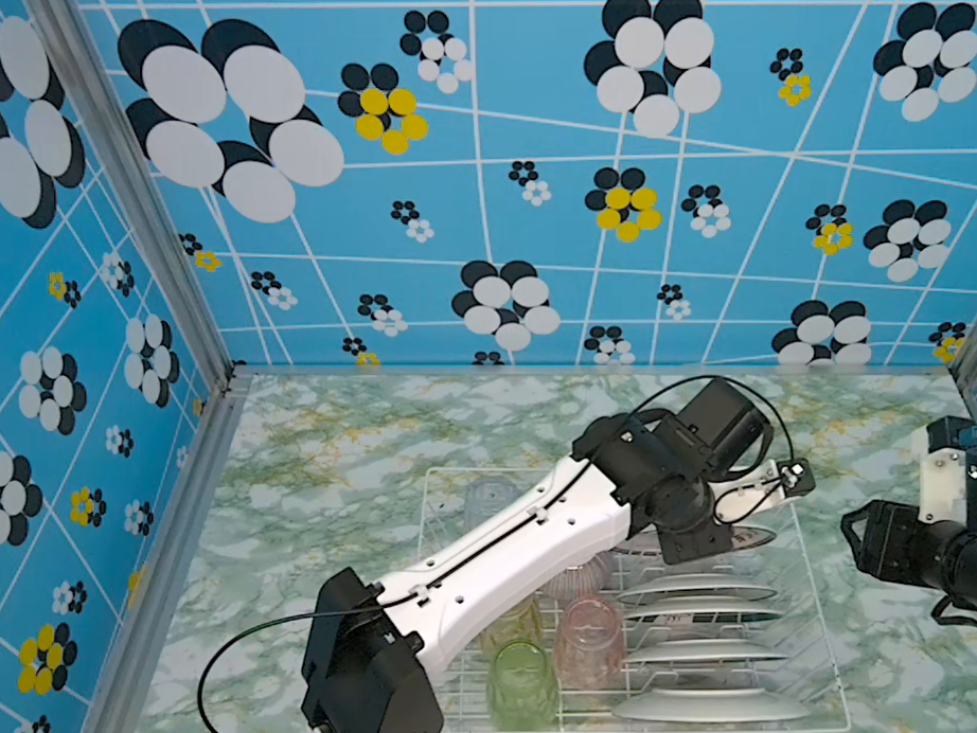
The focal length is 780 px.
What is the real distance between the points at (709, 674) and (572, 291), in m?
0.578
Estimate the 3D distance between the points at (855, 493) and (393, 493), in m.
0.642
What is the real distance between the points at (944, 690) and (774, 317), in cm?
57.6
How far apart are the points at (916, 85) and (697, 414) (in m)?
0.592
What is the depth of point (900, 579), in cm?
66.0
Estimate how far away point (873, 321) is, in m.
1.196
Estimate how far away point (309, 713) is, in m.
0.547
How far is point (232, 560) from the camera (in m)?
1.023
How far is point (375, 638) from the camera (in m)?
0.557
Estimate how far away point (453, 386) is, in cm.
120.6
